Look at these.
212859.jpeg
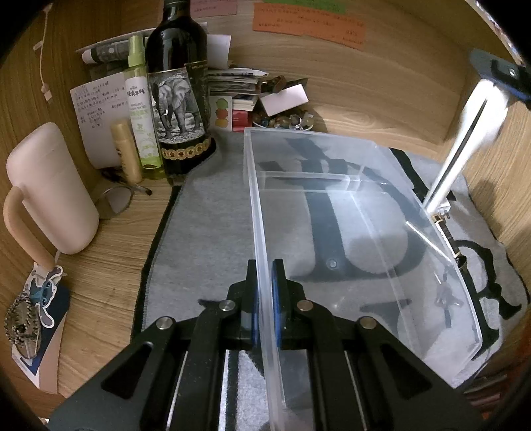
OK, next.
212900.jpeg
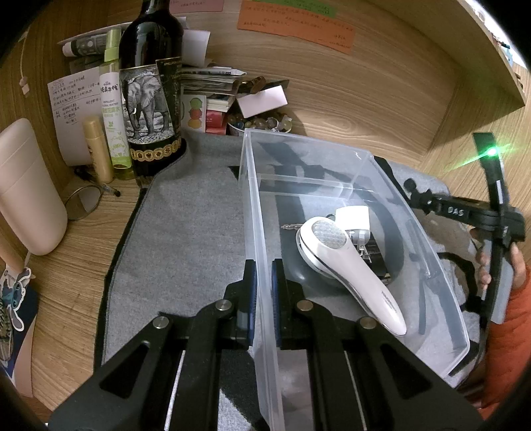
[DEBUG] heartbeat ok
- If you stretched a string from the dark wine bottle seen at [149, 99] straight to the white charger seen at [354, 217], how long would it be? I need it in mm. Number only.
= 234
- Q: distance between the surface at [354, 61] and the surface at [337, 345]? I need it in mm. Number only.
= 430
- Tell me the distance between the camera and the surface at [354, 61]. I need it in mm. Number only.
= 278
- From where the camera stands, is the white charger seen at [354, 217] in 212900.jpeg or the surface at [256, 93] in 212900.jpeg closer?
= white charger seen at [354, 217] in 212900.jpeg
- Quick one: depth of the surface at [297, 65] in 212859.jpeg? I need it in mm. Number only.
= 300
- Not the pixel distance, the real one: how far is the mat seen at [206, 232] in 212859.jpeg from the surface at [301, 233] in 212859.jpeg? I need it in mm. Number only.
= 100
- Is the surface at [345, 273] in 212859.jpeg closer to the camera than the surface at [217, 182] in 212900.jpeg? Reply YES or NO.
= YES
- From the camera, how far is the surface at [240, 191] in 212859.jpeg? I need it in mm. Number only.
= 247
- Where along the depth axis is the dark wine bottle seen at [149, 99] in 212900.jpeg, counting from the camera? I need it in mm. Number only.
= 152
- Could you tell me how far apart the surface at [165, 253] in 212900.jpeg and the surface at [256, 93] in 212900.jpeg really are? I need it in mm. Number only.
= 242
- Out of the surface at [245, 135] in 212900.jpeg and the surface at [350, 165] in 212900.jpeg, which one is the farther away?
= surface at [350, 165] in 212900.jpeg
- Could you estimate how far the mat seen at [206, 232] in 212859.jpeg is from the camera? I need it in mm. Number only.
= 206
